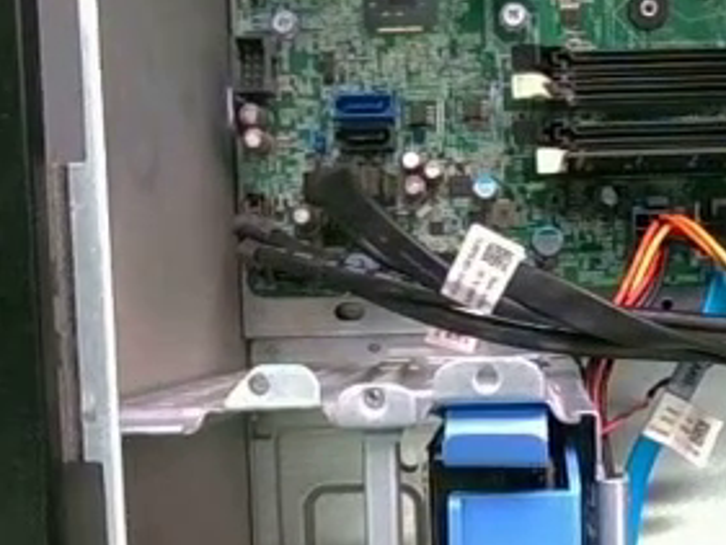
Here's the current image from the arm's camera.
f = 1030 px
Between the surface at column 368, row 321 and the surface at column 401, row 264, which is at greater depth?
Answer:
The surface at column 368, row 321.
Between the surface at column 6, row 81 and the surface at column 660, row 388, which is at greater depth?
Answer:
The surface at column 660, row 388.
Between the surface at column 104, row 357 and the surface at column 262, row 528, which is at greater depth?
Answer:
The surface at column 262, row 528.
